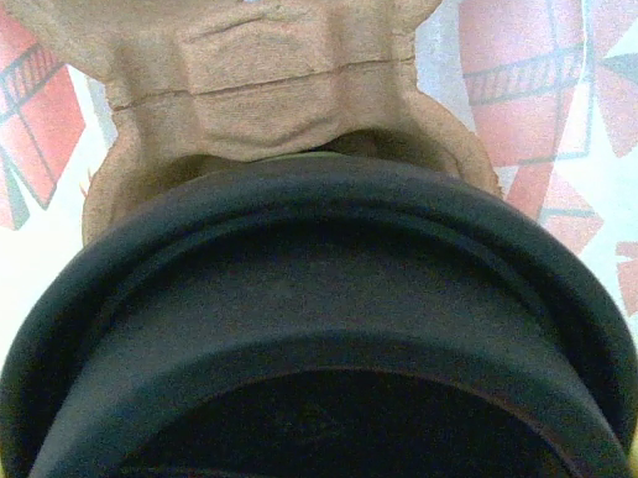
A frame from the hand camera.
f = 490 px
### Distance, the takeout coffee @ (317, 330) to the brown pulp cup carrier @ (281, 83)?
3.0 in

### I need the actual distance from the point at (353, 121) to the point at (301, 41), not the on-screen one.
0.9 in

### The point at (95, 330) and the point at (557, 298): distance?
2.4 in

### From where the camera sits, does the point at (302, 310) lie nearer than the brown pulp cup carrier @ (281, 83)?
yes

